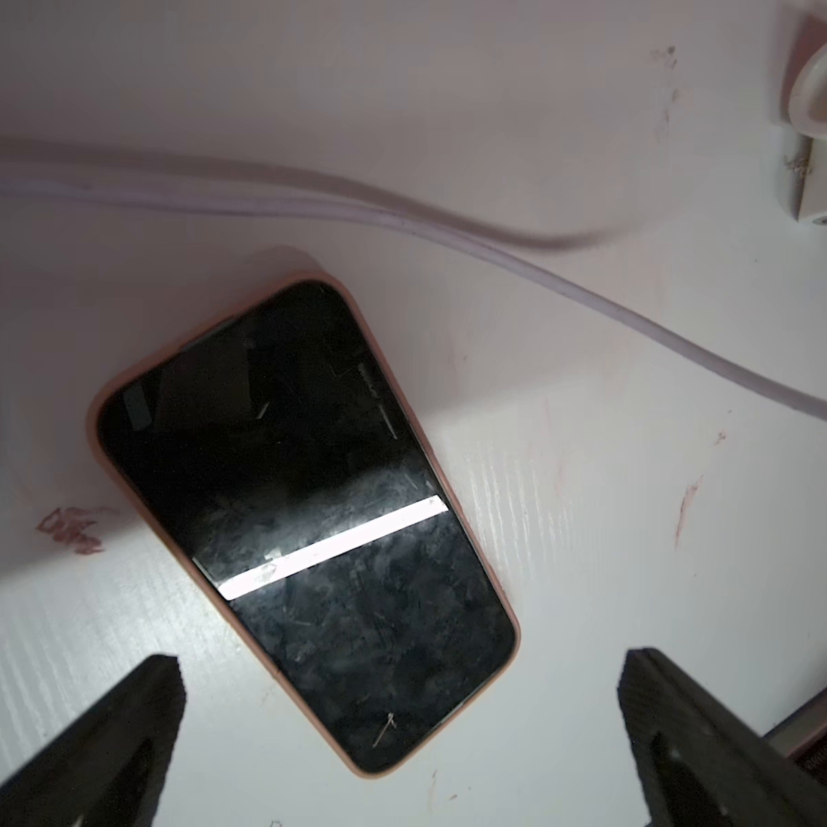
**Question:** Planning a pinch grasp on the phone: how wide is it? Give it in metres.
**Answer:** about 0.073 m

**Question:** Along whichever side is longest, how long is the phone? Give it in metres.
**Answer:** about 0.146 m

